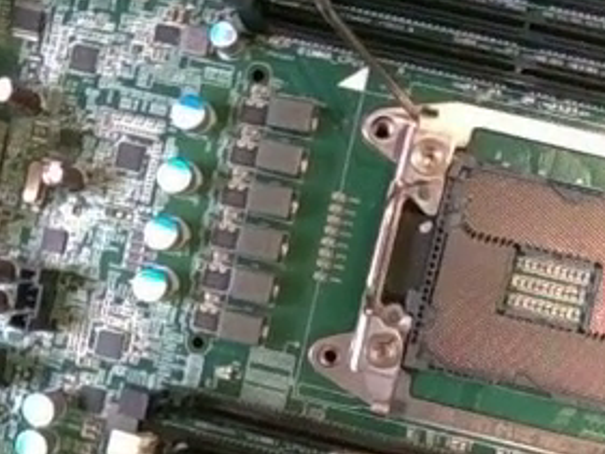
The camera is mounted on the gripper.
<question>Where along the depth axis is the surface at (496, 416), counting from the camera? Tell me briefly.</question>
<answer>19.7 cm from the camera.</answer>
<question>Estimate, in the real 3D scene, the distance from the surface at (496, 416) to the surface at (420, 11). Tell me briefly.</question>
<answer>Close to 9.7 cm.</answer>
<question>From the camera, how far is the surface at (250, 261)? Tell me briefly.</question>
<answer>Roughly 20.8 cm from the viewpoint.</answer>
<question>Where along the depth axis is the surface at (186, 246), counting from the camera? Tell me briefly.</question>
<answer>Roughly 21.1 cm.</answer>
